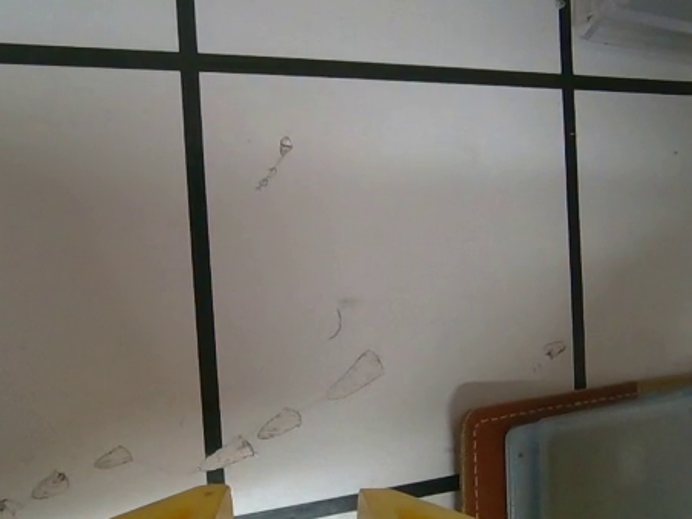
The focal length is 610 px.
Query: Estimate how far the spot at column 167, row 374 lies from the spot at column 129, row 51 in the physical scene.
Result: 2.6 inches.
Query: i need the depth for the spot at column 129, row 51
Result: 4.8 inches.
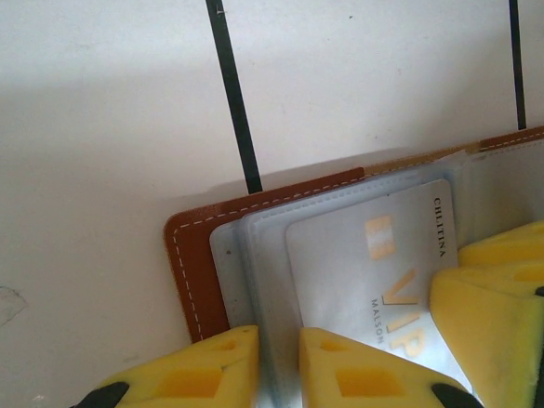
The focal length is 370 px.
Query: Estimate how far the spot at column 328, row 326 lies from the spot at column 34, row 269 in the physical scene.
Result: 2.8 inches.
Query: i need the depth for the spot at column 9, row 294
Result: 3.2 inches.
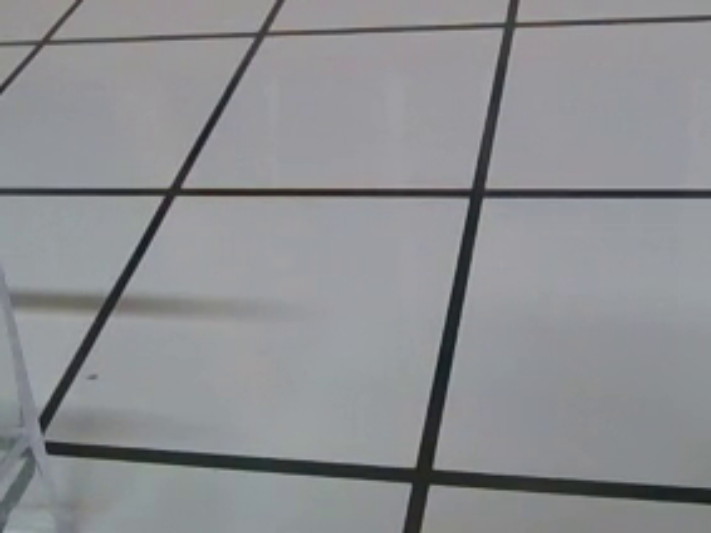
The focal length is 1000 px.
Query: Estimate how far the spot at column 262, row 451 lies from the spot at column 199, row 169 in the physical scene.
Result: 4.8 inches.
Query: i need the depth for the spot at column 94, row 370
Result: 10.7 inches.
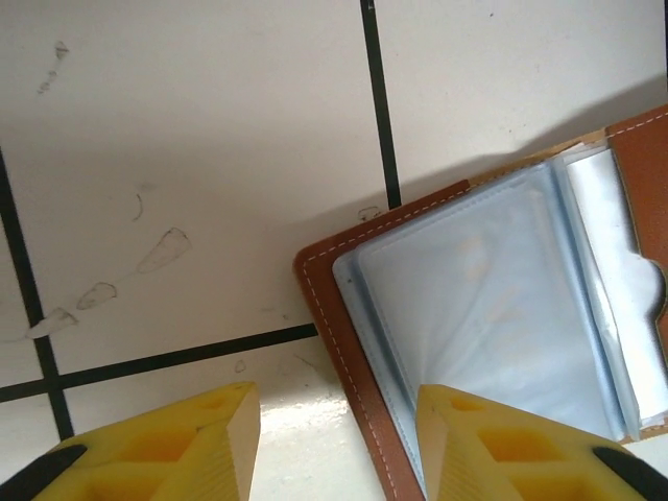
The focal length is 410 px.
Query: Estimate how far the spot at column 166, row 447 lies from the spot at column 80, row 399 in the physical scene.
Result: 2.1 inches.
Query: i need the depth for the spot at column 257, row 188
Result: 4.4 inches.
